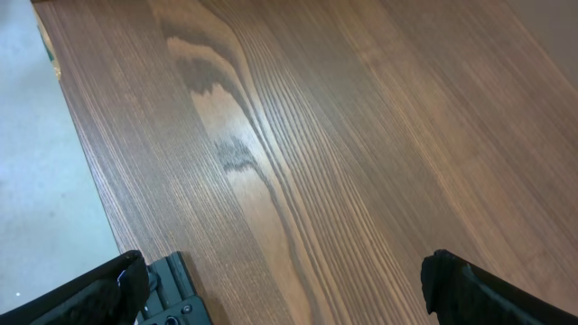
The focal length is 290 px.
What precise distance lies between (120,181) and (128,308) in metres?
0.313

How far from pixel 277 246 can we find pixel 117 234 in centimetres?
18.6

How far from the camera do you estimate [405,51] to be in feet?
1.653

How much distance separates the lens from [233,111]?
16.14 inches

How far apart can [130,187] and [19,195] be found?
0.118 m

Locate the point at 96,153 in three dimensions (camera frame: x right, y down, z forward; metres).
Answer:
(-0.241, -0.012, 0.361)

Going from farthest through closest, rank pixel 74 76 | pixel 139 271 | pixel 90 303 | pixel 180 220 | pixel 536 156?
pixel 536 156
pixel 74 76
pixel 180 220
pixel 139 271
pixel 90 303

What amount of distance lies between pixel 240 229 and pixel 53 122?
0.272m

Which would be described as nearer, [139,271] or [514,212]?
[139,271]

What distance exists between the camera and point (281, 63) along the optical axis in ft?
1.476

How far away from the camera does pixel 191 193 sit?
0.364 meters

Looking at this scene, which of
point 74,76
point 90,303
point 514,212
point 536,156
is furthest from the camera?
point 536,156

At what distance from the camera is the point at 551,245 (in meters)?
0.429

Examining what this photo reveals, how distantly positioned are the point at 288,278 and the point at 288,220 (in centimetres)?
6.9

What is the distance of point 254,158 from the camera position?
1.288ft

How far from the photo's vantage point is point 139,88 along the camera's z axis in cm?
39.8

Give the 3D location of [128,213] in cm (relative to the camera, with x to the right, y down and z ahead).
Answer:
(-19.1, 6.0, 34.5)

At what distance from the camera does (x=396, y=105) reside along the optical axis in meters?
0.462

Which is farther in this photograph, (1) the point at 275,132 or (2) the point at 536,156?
(2) the point at 536,156

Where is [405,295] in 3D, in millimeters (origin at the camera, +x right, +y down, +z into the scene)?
(145, 167, 368)

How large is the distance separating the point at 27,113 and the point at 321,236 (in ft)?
1.316

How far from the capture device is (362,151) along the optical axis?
0.424 m

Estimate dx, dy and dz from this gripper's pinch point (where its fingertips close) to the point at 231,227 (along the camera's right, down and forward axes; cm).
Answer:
(-7.1, 4.4, 26.4)

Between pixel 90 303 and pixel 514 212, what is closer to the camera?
pixel 90 303

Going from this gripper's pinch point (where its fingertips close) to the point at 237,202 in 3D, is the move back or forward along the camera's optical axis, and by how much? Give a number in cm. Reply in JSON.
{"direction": "forward", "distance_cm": 27.5}

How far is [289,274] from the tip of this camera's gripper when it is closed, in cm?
27.6

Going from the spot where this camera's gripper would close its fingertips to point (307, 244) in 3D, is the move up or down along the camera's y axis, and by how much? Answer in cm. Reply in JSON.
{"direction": "down", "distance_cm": 6.8}
